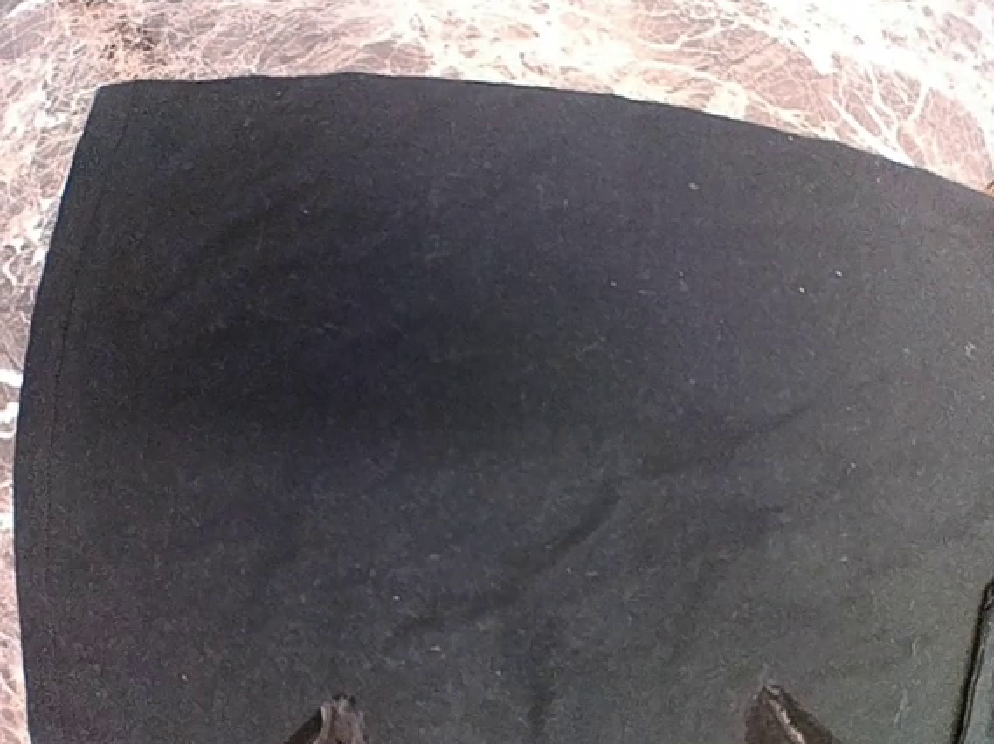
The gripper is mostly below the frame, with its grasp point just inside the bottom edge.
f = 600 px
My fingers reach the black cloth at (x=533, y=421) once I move one centimetre to the left, zero centimetres up and twelve centimetres forward.
